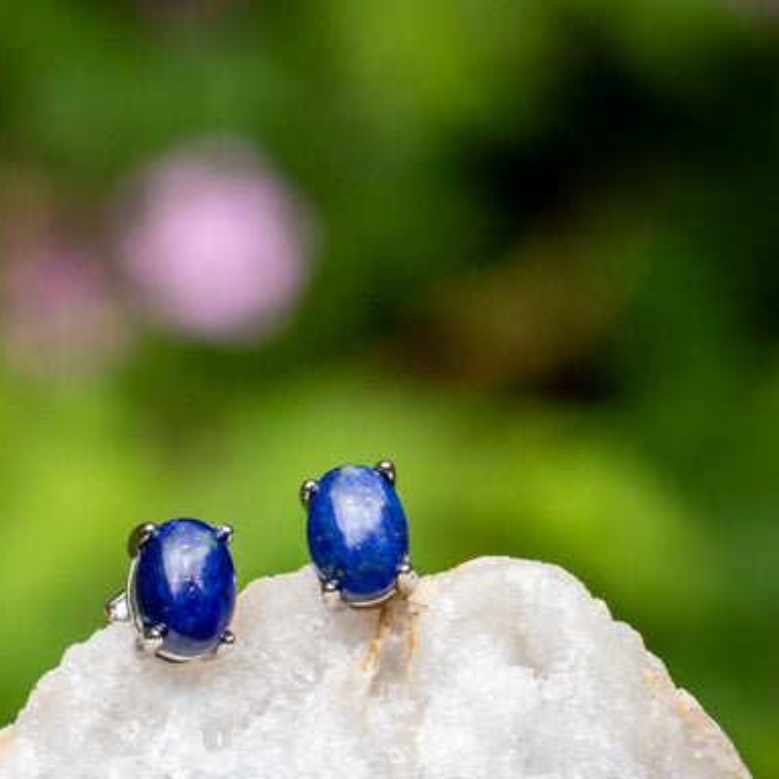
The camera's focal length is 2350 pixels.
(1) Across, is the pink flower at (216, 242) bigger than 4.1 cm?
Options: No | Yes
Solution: No
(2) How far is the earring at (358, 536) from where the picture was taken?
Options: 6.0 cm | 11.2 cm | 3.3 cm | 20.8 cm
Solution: 11.2 cm
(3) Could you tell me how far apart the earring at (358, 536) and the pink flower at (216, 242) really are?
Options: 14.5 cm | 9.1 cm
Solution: 14.5 cm
